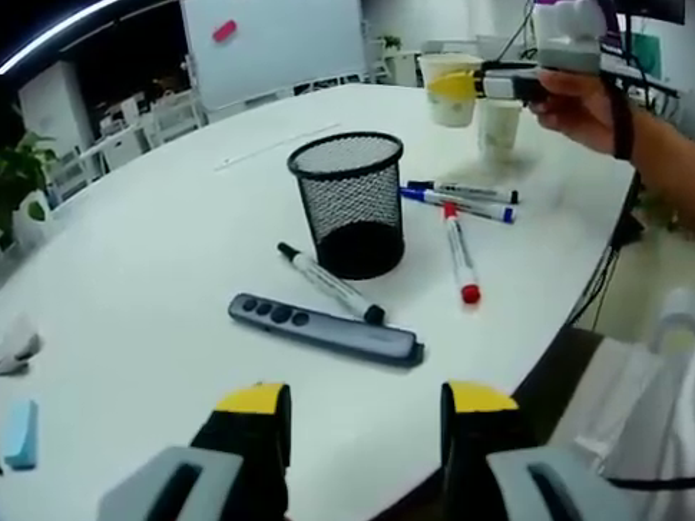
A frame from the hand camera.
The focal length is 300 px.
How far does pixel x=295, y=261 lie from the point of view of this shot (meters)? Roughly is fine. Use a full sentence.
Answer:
Measured from the camera, pixel x=295, y=261 is 0.27 meters away.
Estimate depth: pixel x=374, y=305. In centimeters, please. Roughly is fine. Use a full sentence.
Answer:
The depth of pixel x=374, y=305 is 21 centimeters.
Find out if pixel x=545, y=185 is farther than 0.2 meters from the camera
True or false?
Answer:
true
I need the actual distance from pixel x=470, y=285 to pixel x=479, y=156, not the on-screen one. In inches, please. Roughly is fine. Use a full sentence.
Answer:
The segment joining pixel x=470, y=285 and pixel x=479, y=156 has a length of 11 inches.
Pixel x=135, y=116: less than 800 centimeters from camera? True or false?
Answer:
true
